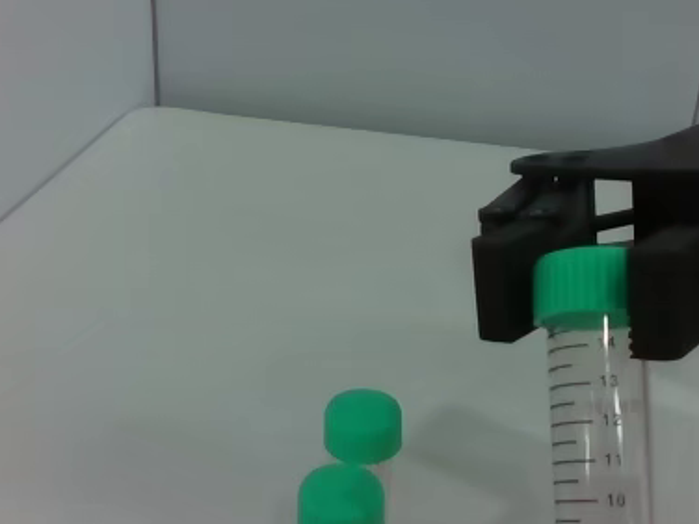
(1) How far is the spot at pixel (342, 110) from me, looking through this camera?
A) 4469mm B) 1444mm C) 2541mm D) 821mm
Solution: D) 821mm
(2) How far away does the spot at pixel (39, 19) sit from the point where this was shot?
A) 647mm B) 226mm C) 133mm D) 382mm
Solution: A) 647mm
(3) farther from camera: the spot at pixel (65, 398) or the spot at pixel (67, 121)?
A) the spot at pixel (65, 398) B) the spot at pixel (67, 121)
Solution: B) the spot at pixel (67, 121)
